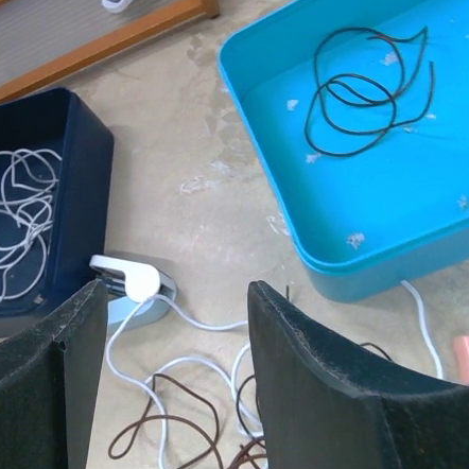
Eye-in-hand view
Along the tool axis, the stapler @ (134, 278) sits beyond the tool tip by 4 inches.
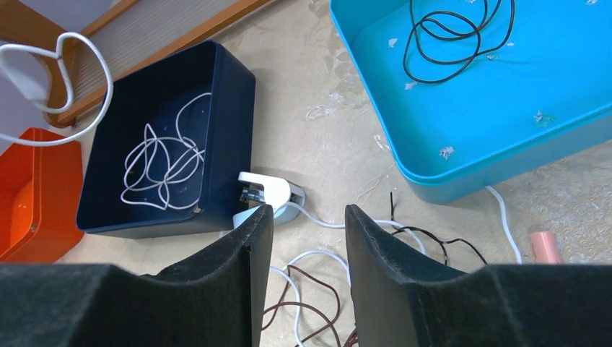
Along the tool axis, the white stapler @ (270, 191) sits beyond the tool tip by 3 inches.
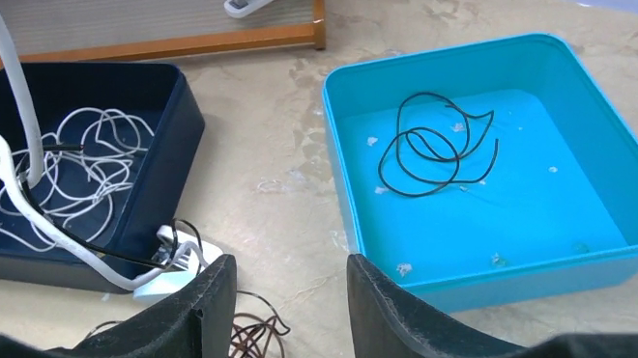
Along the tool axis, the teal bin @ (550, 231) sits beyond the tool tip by 4 inches.
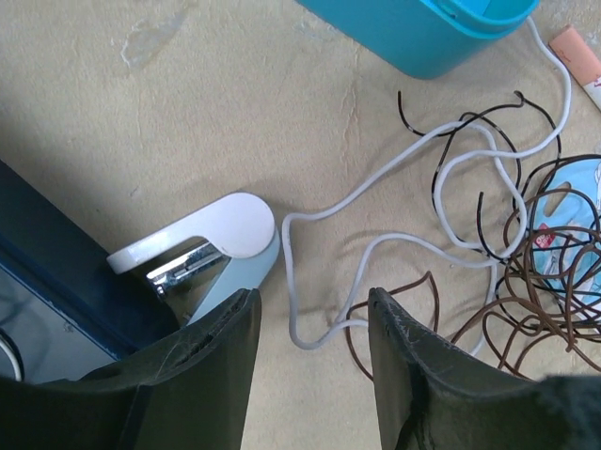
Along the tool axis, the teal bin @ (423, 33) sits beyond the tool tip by 3 inches.
